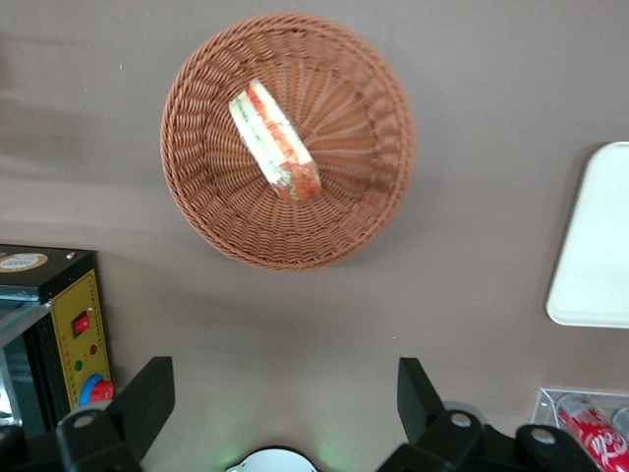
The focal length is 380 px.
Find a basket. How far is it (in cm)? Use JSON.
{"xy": [227, 236], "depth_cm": 48.7}
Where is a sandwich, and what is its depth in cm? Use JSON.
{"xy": [275, 148], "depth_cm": 38.3}
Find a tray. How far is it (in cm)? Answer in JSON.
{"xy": [600, 246], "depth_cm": 52.3}
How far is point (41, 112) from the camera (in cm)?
48.2
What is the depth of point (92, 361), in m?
0.553
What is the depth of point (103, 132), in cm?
48.8
